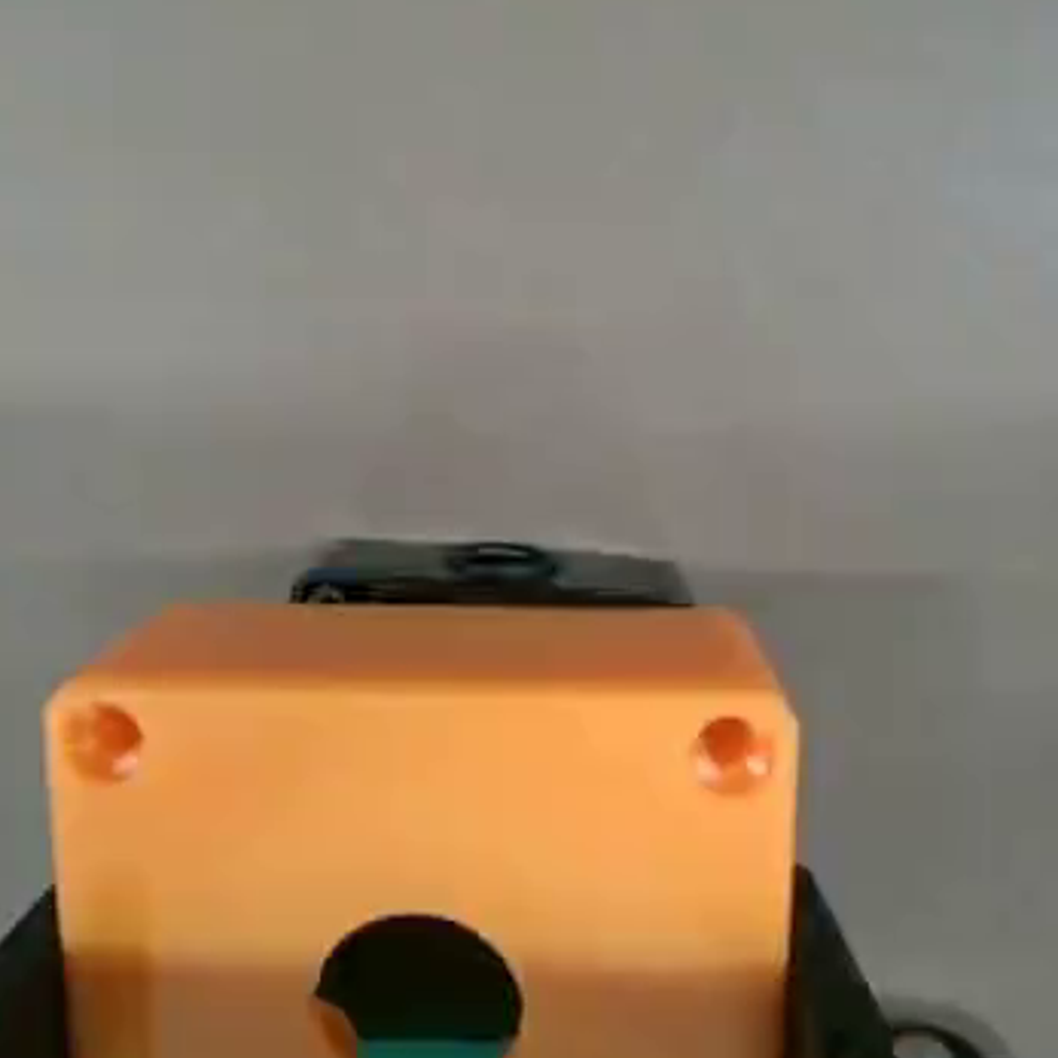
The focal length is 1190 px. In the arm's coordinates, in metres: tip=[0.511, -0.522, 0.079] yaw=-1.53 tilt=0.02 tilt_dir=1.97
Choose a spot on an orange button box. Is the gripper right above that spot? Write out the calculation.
Orange button box: pixel (419, 910)
Where the gripper would land: (445, 894)
Offset right in the picture ≈ 0.001 m
Offset up in the picture ≈ 0.015 m
Picture right, in the arm's axes = (cos(yaw), sin(yaw)) = (cos(-1.53), sin(-1.53)) = (0.041, -0.999)
Picture up, in the arm's axes = (-sin(yaw), cos(yaw)) = (0.999, 0.041)
Move = offset right × picture right + offset up × picture up = 0.001 × (0.041, -0.999) + 0.015 × (0.999, 0.041) = (0.015, 0.000) m
Target = tip + move = (0.511, -0.522) + (0.015, 0.000) = (0.526, -0.522) m
Length of the move = √(0.015² + 0.000²) = 0.015 m
Lined up (within 0.02 m)? 0.015 < 0.02, so yes
